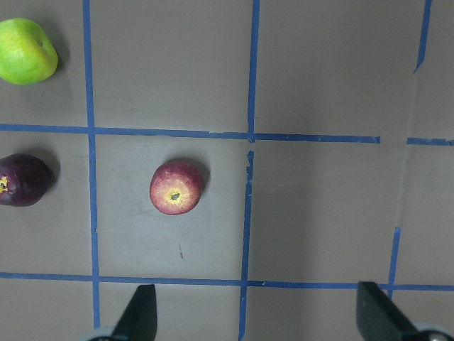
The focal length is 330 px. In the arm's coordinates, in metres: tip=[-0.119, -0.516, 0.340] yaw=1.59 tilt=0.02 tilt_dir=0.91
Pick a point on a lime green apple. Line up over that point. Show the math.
Lime green apple: pixel (27, 50)
Spot straight below the gripper: (234, 180)
Offset right in the image ≈ -0.258 m
Offset up in the image ≈ 0.181 m
Image right, in the arm's axes = (cos(yaw), sin(yaw)) = (cos(1.59), sin(1.59)) = (-0.019, 1.000)
Image up, in the arm's axes = (-sin(yaw), cos(yaw)) = (-1.000, -0.019)
Move = offset right · image right + offset up · image up = -0.258 · (-0.019, 1.000) + 0.181 · (-1.000, -0.019) = (-0.176, -0.261) m
New position = tip + move = (-0.119, -0.516) + (-0.176, -0.261) = (-0.295, -0.777) m
Length of the move = √((-0.176)² + (-0.261)²) = 0.315 m
Already lined up (within 0.02 m)? 0.315 ≥ 0.02, so no
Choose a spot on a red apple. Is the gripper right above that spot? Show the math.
Red apple: pixel (176, 187)
Spot straight below the gripper: (234, 180)
Offset right in the image ≈ -0.081 m
Offset up in the image ≈ 0.002 m
Image right, in the arm's axes = (cos(yaw), sin(yaw)) = (cos(1.59), sin(1.59)) = (-0.019, 1.000)
Image up, in the arm's axes = (-sin(yaw), cos(yaw)) = (-1.000, -0.019)
Move = offset right · image right + offset up · image up = -0.081 · (-0.019, 1.000) + 0.002 · (-1.000, -0.019) = (0.000, -0.081) m
New position = tip + move = (-0.119, -0.516) + (0.000, -0.081) = (-0.119, -0.597) m
Length of the move = √(0.000² + (-0.081)²) = 0.081 m
Lined up (within 0.02 m)? 0.081 ≥ 0.02, so no
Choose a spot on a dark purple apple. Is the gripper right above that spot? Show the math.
Dark purple apple: pixel (23, 179)
Spot straight below the gripper: (234, 180)
Offset right in the image ≈ -0.286 m
Offset up in the image ≈ 0.017 m
Image right, in the arm's axes = (cos(yaw), sin(yaw)) = (cos(1.59), sin(1.59)) = (-0.019, 1.000)
Image up, in the arm's axes = (-sin(yaw), cos(yaw)) = (-1.000, -0.019)
Move = offset right · image right + offset up · image up = -0.286 · (-0.019, 1.000) + 0.017 · (-1.000, -0.019) = (-0.012, -0.286) m
New position = tip + move = (-0.119, -0.516) + (-0.012, -0.286) = (-0.131, -0.802) m
Length of the move = √((-0.012)² + (-0.286)²) = 0.286 m
Lined up (within 0.02 m)? 0.286 ≥ 0.02, so no
